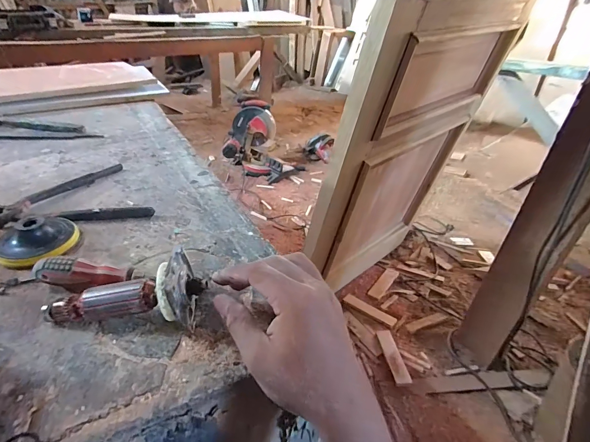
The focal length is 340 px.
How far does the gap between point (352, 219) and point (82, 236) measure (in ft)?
2.708

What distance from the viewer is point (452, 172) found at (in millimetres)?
2452

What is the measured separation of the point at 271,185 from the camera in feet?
7.376

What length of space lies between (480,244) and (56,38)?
2.656 meters

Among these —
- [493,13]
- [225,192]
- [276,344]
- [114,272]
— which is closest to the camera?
[276,344]

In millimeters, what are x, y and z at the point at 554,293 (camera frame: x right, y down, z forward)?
(1090, 307, 1560)

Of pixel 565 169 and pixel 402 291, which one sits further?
pixel 402 291

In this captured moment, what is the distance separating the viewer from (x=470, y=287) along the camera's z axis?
4.876 feet

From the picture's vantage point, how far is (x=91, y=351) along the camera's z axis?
0.908ft

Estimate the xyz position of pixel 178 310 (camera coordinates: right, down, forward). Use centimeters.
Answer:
(-10.1, 7.7, 27.9)

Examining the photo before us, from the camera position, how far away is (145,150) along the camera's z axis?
0.678m

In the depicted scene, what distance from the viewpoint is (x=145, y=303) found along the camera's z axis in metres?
0.290

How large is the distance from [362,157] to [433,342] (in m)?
0.746

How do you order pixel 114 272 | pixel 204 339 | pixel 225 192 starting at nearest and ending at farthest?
pixel 204 339 < pixel 114 272 < pixel 225 192

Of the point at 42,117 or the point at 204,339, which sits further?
the point at 42,117

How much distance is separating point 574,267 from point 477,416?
96.3 centimetres

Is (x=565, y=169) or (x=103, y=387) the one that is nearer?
(x=103, y=387)

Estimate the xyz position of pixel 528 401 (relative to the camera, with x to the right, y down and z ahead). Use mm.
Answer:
(666, 521, 1051)

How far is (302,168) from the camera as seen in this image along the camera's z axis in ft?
8.190

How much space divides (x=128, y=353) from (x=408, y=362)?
104.9cm

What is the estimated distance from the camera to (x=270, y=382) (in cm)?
24.7

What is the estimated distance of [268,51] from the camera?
100.48 inches

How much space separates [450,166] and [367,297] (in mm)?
1582
